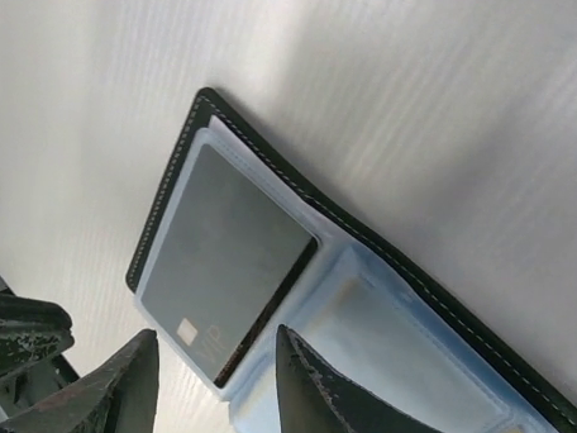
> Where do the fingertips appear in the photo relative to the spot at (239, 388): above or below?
above
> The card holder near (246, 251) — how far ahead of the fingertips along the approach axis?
0.036 metres
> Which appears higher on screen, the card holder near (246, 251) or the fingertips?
the card holder near (246, 251)
